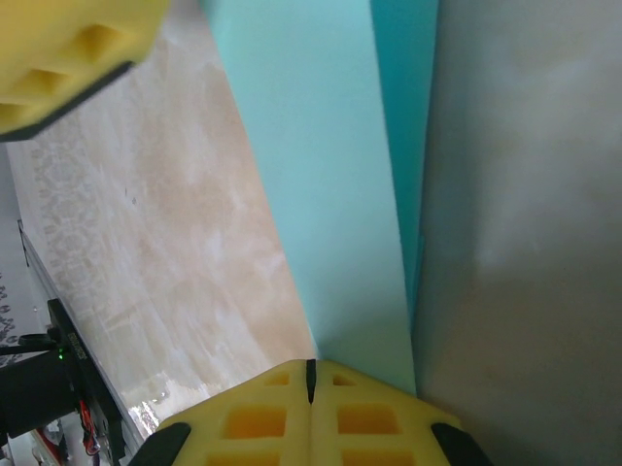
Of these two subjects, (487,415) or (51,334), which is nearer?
(487,415)

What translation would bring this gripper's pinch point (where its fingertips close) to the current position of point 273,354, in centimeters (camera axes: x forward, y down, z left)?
(1.8, -0.1, 1.2)

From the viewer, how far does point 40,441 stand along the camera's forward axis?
2.308 feet

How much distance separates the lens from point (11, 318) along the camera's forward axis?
1.973 ft

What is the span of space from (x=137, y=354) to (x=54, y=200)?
173 mm

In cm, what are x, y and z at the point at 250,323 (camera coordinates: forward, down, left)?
(11.8, 2.7, 1.9)

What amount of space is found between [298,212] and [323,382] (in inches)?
1.39

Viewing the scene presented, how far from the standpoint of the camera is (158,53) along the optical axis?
12.4 centimetres

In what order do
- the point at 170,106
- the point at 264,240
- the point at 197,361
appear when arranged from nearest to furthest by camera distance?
the point at 264,240, the point at 170,106, the point at 197,361

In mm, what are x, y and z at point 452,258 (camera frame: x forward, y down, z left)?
(64, 4, -24)

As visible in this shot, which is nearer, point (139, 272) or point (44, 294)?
point (139, 272)

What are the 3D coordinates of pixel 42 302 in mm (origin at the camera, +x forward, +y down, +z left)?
(536, 93, 381)

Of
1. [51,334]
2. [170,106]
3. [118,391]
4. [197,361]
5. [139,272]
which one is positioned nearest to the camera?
[170,106]

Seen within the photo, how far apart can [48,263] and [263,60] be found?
0.447 m

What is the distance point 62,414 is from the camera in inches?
13.65

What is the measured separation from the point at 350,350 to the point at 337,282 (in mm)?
16

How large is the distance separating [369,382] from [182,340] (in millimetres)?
110

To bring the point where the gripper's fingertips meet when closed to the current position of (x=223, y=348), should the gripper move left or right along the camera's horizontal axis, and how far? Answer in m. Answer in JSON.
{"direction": "left", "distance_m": 0.032}

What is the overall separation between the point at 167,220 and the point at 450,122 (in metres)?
0.118

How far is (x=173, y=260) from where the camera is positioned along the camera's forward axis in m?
0.151

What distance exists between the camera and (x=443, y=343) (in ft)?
0.224

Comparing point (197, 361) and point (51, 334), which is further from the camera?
point (51, 334)

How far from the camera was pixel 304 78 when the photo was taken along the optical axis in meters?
0.066

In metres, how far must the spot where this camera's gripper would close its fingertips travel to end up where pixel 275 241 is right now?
0.036

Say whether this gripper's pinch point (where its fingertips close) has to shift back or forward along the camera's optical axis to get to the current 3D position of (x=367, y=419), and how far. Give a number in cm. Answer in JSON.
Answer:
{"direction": "back", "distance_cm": 2.2}

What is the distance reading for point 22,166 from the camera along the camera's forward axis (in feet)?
1.328

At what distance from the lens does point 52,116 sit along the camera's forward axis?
76 mm
